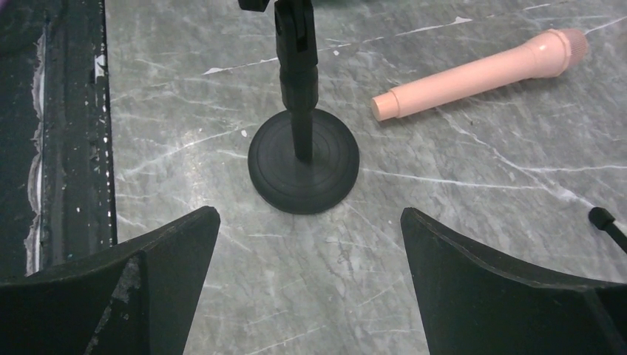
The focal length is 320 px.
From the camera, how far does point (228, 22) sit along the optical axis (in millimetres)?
383

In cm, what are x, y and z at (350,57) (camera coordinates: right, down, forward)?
(3.5, -13.6, 36.8)

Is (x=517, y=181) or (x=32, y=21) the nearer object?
(x=517, y=181)

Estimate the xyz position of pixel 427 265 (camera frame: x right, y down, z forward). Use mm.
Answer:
(39, 32, 114)

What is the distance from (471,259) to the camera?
0.09 metres

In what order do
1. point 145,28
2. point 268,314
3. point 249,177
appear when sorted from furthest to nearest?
point 145,28
point 249,177
point 268,314

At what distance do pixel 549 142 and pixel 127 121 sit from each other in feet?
1.47

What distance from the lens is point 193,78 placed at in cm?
35.5

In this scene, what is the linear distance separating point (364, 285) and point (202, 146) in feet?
0.69

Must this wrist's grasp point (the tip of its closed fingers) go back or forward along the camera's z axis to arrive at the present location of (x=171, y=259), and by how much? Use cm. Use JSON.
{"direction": "back", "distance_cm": 4.4}

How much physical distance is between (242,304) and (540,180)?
314 millimetres

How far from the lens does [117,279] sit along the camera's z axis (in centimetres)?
7.8

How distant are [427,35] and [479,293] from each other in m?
0.37

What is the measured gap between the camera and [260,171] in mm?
307

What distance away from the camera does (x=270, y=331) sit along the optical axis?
272mm

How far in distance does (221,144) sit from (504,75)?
300 mm

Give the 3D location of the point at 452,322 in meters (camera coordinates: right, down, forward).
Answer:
(0.039, 0.043, 0.093)

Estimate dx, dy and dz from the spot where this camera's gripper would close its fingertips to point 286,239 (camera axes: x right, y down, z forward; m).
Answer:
(-0.025, 0.041, 0.149)

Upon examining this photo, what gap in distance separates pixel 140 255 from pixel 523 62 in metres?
0.38

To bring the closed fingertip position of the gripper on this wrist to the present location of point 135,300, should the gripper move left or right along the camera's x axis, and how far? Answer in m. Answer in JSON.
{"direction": "left", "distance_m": 0.044}

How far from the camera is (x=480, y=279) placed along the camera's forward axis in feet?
0.25

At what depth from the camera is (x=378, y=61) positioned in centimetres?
36.8

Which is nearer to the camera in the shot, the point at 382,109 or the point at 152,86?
the point at 382,109

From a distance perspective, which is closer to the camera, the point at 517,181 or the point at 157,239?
the point at 157,239

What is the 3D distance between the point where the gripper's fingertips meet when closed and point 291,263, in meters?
0.15

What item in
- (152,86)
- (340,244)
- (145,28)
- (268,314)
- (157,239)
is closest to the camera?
(157,239)

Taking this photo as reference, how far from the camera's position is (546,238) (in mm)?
303
